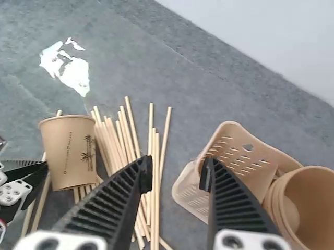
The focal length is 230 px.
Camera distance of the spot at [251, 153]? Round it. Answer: Around 27 cm.
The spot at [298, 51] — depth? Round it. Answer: Around 42 cm.
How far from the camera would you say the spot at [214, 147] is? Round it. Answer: It's 30 cm away.
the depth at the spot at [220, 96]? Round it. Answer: Its depth is about 44 cm.
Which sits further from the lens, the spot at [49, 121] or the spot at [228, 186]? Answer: I think the spot at [49, 121].
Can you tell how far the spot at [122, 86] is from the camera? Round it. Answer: I'd say 42 cm.
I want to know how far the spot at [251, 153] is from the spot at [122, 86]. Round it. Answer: About 26 cm, straight-line.
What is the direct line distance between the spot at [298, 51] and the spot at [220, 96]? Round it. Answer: That's roughly 16 cm.
